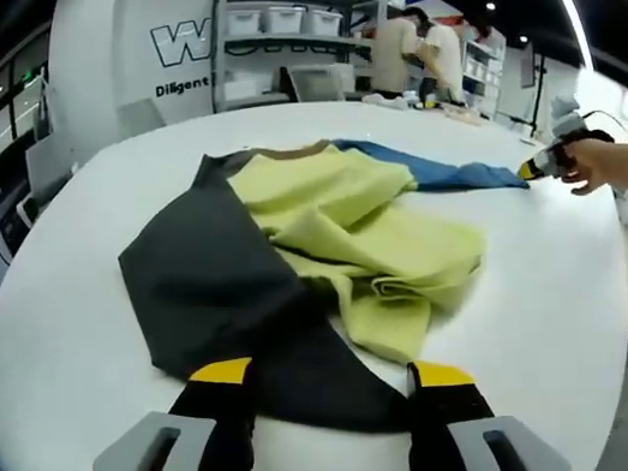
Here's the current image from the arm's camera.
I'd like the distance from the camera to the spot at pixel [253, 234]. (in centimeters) Roughly 18.0 centimeters
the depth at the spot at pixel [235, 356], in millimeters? Roughly 116 millimeters
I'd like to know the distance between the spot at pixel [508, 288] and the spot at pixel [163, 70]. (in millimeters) Roughly 2697 millimeters
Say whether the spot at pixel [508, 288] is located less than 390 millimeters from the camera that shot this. Yes
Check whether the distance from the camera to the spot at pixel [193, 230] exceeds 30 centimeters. No
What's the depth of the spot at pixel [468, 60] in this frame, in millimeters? Roughly 2507 millimeters
